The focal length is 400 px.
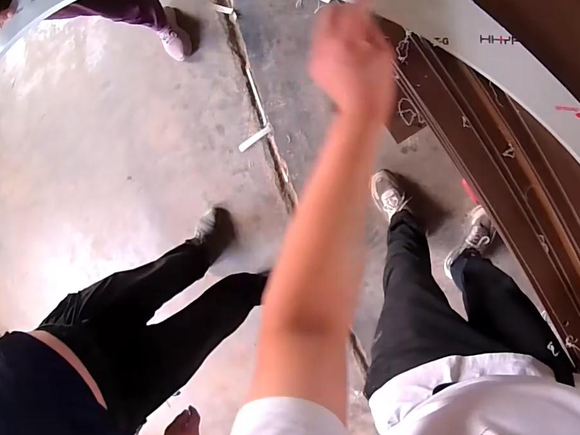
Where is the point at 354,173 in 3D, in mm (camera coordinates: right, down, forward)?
(66, -46, 408)

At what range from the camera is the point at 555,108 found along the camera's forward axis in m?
0.37

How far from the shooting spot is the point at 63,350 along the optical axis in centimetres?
67.1

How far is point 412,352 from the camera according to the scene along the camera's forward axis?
596 millimetres

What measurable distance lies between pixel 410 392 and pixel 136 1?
4.488ft

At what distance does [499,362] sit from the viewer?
0.52m

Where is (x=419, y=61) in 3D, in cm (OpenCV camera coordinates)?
(16.8, -21.7, 49.5)

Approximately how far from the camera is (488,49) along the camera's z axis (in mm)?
377

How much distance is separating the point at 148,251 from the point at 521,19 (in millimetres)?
1702

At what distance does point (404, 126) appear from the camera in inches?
24.02

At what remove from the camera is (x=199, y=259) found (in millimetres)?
1547

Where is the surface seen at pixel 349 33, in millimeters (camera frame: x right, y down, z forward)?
(52, -192, 381)

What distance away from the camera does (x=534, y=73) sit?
1.195 ft

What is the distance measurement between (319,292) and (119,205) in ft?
5.05

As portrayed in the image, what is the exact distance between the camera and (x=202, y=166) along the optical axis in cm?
158.8
